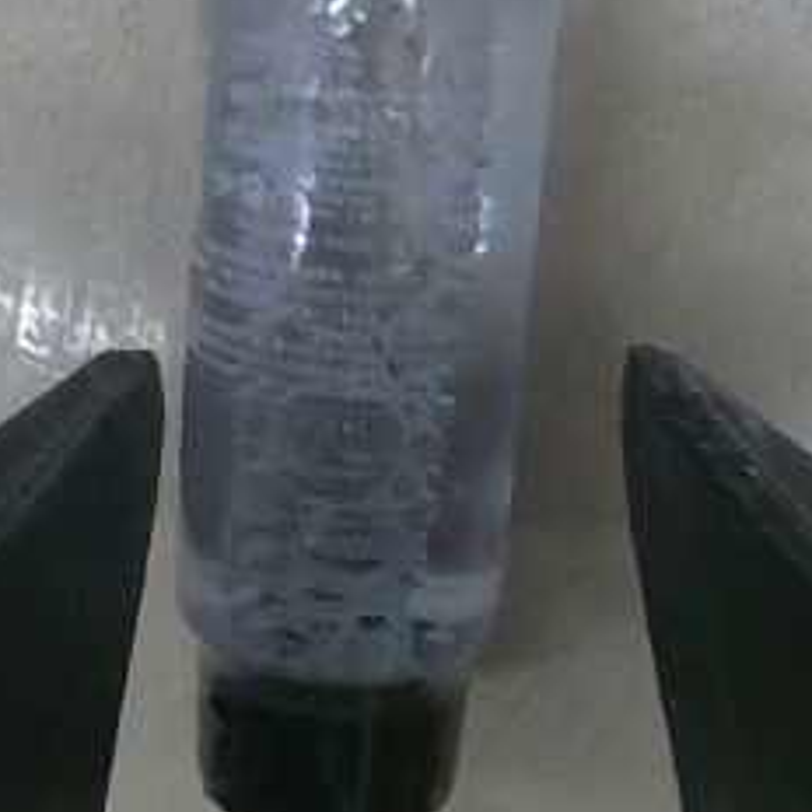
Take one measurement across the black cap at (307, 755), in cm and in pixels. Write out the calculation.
Physical size ≈ 2.6 cm
Edge pixels: (201, 746), (452, 768)
Apparent size = √((452 − 201)² + (768 − 746)²) = 252 px
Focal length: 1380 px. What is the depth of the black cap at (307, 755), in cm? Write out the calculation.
Depth = focal length × physical size / apparent size = 1380 × 2.6 / 252 = 14.2 cm
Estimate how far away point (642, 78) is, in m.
0.153
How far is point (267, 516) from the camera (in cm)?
13.2
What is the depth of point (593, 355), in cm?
16.1
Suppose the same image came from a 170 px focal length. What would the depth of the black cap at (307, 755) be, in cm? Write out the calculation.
Depth = focal length × physical size / apparent size = 170 × 2.6 / 252 = 1.8 cm
